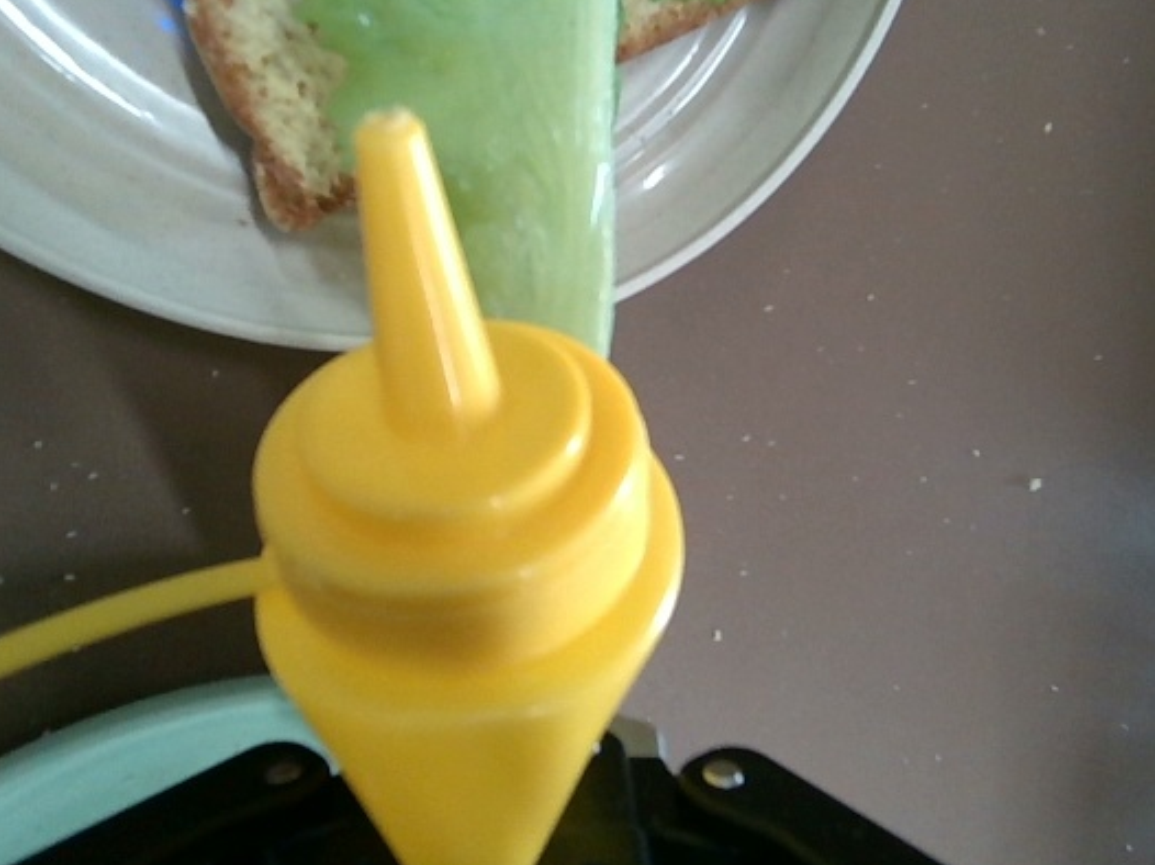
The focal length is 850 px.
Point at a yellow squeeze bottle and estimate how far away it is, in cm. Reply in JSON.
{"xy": [468, 519], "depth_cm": 9.1}
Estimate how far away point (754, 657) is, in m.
0.25
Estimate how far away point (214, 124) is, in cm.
14.1
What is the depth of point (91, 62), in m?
0.13
